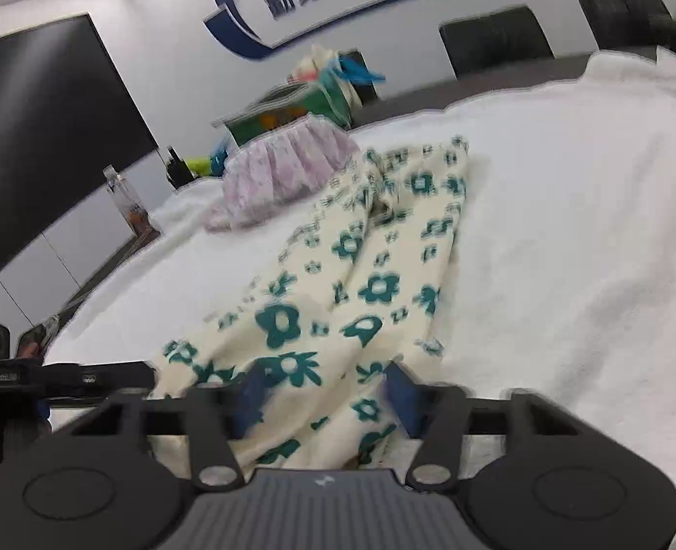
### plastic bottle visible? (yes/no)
Yes

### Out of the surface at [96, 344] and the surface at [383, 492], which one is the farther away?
Given the surface at [96, 344] and the surface at [383, 492], the farther one from the lens is the surface at [96, 344].

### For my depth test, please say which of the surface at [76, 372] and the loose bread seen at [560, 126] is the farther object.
I can't spot any loose bread.

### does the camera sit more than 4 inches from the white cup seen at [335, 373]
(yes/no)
I can't answer that: there isn't a white cup in the photo.

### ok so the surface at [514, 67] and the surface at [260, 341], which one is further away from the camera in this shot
Measured from the camera, the farther of the surface at [514, 67] and the surface at [260, 341] is the surface at [514, 67].

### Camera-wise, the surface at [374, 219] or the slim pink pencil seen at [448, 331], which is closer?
I don't see the slim pink pencil anywhere in the frame.

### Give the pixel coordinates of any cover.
[572, 243]

